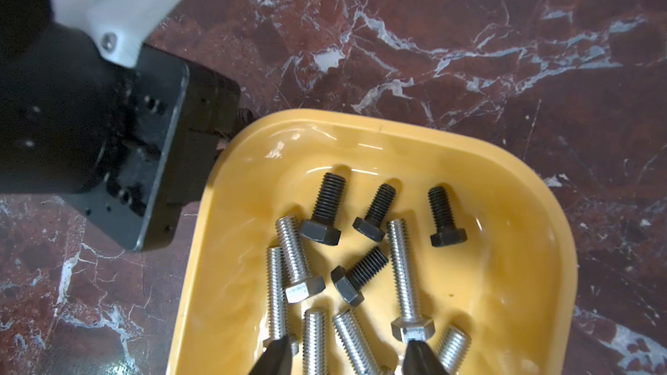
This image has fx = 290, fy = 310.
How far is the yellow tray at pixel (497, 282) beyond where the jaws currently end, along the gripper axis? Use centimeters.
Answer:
6.0 cm.
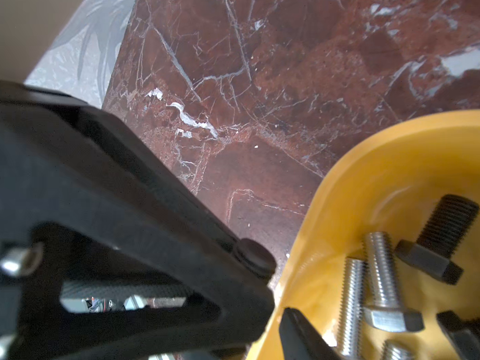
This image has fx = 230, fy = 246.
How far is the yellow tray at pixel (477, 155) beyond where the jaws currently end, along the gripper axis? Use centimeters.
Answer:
3.3 cm.
